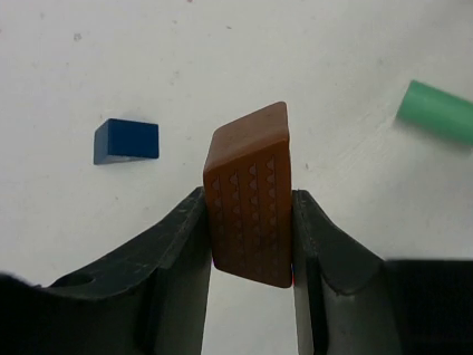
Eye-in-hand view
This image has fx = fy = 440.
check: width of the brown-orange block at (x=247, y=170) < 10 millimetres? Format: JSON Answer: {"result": false}
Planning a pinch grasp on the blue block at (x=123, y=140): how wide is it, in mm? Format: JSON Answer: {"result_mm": 31}
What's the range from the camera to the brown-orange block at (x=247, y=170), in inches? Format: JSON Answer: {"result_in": 5.1}
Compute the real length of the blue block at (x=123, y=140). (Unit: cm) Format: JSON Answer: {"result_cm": 5.2}
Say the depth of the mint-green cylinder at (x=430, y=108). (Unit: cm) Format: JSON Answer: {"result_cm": 30.4}
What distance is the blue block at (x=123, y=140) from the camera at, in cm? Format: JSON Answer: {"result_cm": 33.7}
